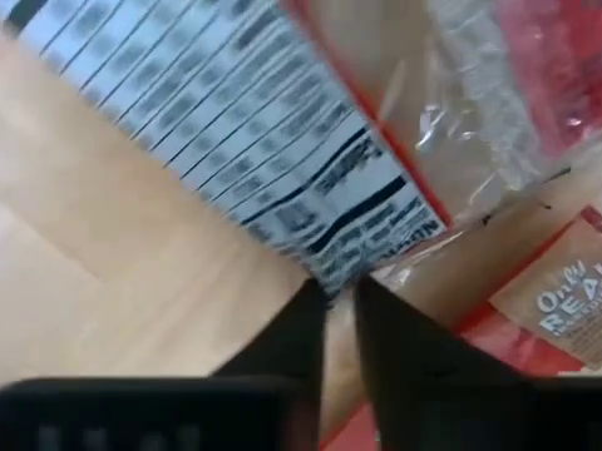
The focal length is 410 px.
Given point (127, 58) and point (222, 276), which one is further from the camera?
point (222, 276)

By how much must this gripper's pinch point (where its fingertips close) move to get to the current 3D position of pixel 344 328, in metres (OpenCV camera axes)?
(0.001, 0.008, 0.000)

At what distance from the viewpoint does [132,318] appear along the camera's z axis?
101mm

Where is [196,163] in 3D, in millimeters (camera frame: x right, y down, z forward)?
(-21, -13, 83)

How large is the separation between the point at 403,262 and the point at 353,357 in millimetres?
33

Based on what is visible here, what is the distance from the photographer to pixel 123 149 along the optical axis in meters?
0.083

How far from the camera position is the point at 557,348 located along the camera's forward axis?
106 mm

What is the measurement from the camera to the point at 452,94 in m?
0.085

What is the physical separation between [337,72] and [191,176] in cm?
3.7

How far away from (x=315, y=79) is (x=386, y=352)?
0.054 meters

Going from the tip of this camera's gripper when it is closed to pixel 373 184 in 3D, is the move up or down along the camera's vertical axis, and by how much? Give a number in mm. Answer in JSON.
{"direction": "up", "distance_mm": 29}

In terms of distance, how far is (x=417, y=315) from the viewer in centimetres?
8.0

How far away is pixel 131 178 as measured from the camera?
8.5 cm

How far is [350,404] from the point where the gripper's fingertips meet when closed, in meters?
0.036

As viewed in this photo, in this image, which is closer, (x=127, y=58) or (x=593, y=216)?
(x=127, y=58)

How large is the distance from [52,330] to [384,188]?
0.289 ft

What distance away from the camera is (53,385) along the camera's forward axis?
0.036 meters

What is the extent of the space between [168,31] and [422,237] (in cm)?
6.9

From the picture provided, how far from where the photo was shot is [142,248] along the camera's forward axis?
0.305 feet

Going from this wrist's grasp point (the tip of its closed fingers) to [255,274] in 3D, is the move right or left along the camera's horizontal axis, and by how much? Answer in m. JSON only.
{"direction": "left", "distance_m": 0.022}

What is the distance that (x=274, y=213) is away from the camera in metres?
0.090

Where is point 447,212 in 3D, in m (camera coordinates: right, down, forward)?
(0.035, -0.003, 0.096)

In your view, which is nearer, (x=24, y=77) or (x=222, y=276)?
(x=24, y=77)

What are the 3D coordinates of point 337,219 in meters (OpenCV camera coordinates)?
(0.008, -0.001, 0.092)

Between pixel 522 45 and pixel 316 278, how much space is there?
66mm
